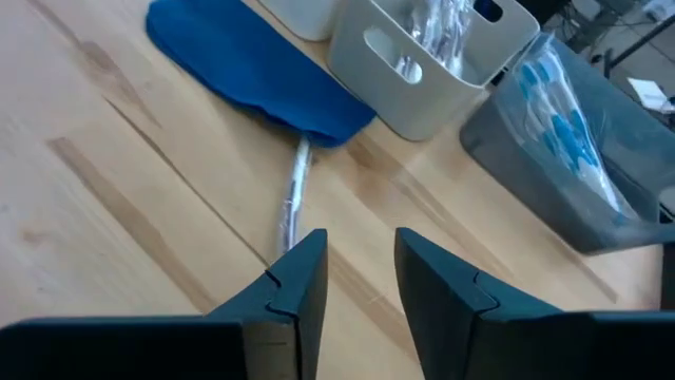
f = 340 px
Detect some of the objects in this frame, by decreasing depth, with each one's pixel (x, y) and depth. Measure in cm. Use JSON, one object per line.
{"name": "gray plastic bin", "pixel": [637, 151], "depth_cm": 36.3}
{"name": "blue cloth", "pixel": [226, 45], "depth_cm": 28.4}
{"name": "white plastic bin", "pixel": [368, 40], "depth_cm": 28.4}
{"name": "plastic wrapped utensil", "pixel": [292, 204], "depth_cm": 23.2}

